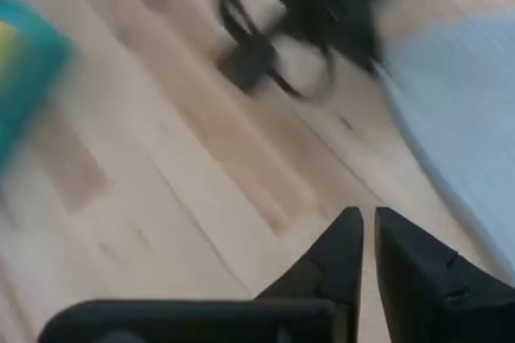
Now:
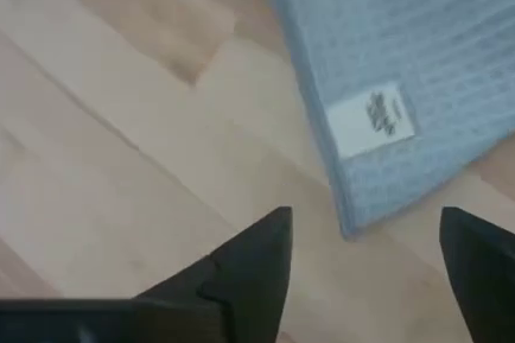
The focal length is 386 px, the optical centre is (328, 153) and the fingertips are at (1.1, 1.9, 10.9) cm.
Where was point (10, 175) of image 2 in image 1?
[133, 260]
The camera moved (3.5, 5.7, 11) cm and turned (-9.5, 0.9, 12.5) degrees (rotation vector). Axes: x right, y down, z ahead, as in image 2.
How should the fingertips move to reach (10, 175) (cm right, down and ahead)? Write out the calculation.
Same point in image 1: (133, 260)
Lens distortion: small
With the camera's turn undone = (133, 260) rotated by (9.5, -0.9, -12.5) degrees = (153, 233)
Parallax in x = 153 − 10 = 143 px
Pixels from centre = 153 − 328 = -175 px
Depth = (focal length × move right − pixels from centre × move ahead) ÷ parallax = (386 × 3.5 − (-175) × 11) ÷ 143 = (1351 − (-1925)) ÷ 143 = 3276 ÷ 143 = 22.9 cm
Right of the camera ≈ -19.2 cm
Down from the camera ≈ 1.3 cm
Offset = (right, down, depth) − fingertips = (-19.2, 1.3, 22.9) − (1.1, 1.9, 10.9) = (-20.3, -0.6, 12.0) cm
Between the fingers? no
